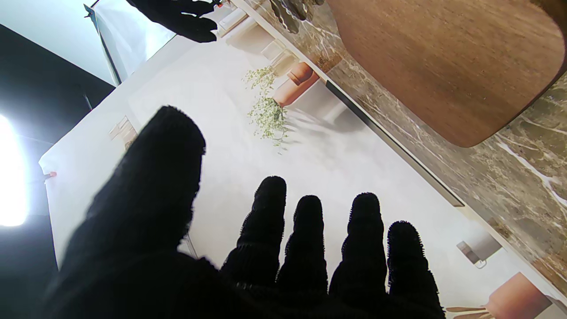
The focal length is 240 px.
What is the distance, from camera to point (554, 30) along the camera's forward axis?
0.136 m

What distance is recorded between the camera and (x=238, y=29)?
968 millimetres

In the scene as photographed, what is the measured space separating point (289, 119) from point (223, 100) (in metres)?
0.288

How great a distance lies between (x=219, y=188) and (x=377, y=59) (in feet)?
2.052

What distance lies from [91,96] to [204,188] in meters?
3.113

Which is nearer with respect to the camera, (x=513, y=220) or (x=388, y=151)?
(x=513, y=220)

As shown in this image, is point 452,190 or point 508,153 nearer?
point 508,153

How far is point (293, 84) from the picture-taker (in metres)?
0.801

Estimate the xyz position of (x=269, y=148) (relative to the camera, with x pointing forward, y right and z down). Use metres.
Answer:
(0.777, -0.056, -0.047)

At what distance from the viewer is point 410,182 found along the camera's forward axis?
0.610m

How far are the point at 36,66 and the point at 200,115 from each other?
117.07 inches

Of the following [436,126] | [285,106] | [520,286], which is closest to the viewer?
[436,126]

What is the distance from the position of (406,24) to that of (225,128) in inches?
27.80

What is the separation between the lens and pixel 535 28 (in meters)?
0.144

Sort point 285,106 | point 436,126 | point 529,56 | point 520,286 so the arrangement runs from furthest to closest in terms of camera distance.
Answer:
1. point 285,106
2. point 520,286
3. point 436,126
4. point 529,56

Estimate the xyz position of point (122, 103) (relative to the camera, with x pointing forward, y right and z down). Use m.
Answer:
(1.098, -0.753, -0.273)

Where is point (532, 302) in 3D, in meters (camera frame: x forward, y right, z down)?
(0.469, 0.489, 0.278)

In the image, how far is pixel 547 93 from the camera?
178mm

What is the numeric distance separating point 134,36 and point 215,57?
2.004 metres

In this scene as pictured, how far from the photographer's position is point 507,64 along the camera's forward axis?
0.177 metres

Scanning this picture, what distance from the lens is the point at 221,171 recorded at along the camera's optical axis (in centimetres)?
81.6

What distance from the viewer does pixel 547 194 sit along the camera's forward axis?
0.255m

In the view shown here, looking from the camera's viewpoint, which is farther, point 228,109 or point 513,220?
point 228,109
